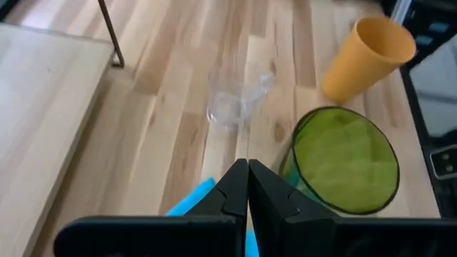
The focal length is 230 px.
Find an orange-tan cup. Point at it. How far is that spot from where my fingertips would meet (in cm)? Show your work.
Where the fingertips would meet: at (251, 170), depth ≈ 11.0 cm
Orange-tan cup: at (373, 61), depth ≈ 30.7 cm
Ahead = object depth − fingertip depth = 30.7 − 11.0 = 19.7 cm
Right of the fingertips ≈ 18.3 cm
Down from the fingertips ≈ -11.2 cm
Distance = √(ahead² + right² + down²) = √(19.7² + 18.3² + (-11.2)²) = 29.1 cm
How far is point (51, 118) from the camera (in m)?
0.278
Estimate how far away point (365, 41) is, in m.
0.359
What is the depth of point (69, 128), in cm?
27.7
